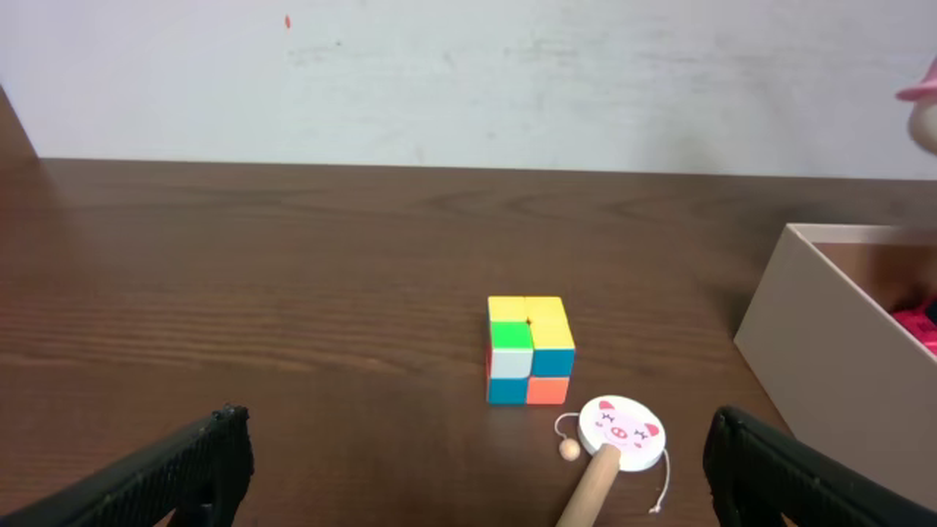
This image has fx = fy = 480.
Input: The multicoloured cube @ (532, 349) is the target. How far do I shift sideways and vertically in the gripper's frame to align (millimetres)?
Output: 35 mm right, 95 mm down
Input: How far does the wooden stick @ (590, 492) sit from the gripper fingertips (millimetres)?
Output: 182 mm
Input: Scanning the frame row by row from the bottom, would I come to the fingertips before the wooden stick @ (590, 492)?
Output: no
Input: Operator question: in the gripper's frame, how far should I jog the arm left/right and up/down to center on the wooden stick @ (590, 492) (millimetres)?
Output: 61 mm right, 142 mm down
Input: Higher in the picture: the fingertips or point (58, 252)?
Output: point (58, 252)
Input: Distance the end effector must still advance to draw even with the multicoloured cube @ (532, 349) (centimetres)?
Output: 15.8 cm
